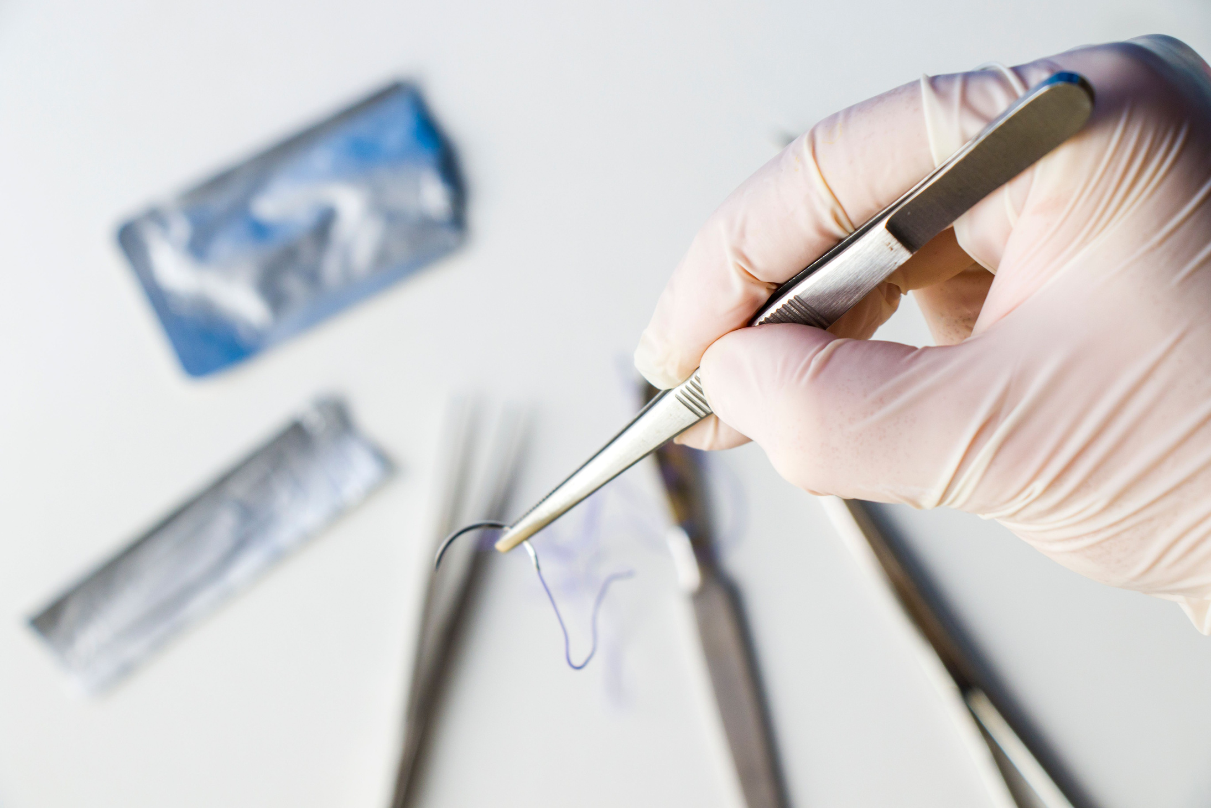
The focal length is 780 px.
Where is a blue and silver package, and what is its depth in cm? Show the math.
Location: (299, 232)
Edge pixels: (156, 309), (450, 146)
Size in the image = √((450 − 156)² + (309 − 146)²) = 336 px
Real size ≈ 7.4 cm
Distance = focal length × real size ÷ size in the image = 780 × 7.4 ÷ 336 = 17.2 cm
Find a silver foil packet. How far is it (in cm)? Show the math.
Location: (211, 544)
Edge pixels: (58, 657), (363, 439)
Size in the image = √((363 − 58)² + (657 − 439)²) = 375 px
Real size ≈ 7.9 cm
Distance = focal length × real size ÷ size in the image = 780 × 7.9 ÷ 375 = 16.4 cm
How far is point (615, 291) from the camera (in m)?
0.169
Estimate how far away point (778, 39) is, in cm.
17.9
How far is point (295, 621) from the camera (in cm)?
16.1
